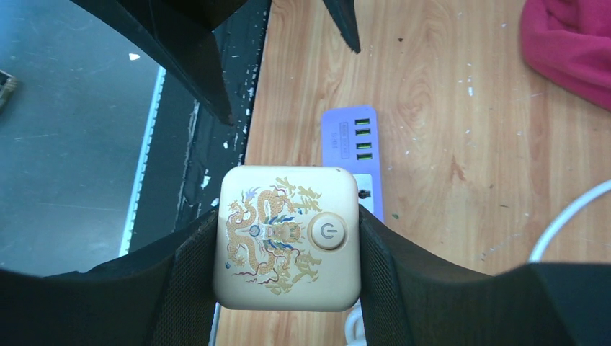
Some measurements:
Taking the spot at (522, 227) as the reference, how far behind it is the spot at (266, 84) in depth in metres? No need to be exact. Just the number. 0.09
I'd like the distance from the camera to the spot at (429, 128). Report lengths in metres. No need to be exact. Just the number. 0.28
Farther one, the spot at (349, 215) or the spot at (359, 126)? spot at (359, 126)
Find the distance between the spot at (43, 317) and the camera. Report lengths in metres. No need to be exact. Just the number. 0.05
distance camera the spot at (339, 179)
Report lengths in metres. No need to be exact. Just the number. 0.12
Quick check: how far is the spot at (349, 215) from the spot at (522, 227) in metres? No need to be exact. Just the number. 0.21
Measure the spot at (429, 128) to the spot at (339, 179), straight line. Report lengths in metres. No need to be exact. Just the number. 0.19
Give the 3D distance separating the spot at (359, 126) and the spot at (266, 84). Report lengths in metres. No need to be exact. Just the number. 0.12
